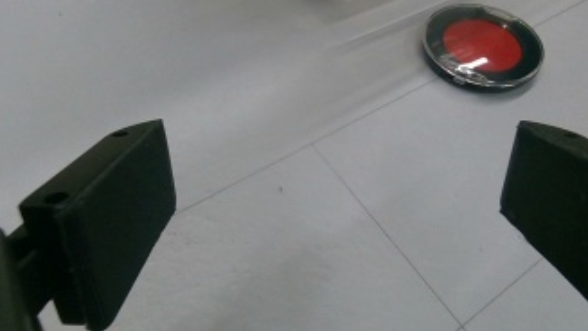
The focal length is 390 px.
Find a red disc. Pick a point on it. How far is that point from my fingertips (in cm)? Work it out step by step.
Where the fingertips would meet: at (330, 157), depth ≈ 10.8 cm
Red disc: at (482, 45), depth ≈ 20.3 cm
Ahead = object depth - fingertip depth = 20.3 - 10.8 = 9.5 cm
Right of the fingertips ≈ 8.4 cm
Down from the fingertips ≈ -6.3 cm
Distance = √(ahead² + right² + down²) = √(9.5² + 8.4² + (-6.3)²) = 14.2 cm
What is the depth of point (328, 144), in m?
0.174
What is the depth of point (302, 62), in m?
0.202
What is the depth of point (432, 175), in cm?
16.7
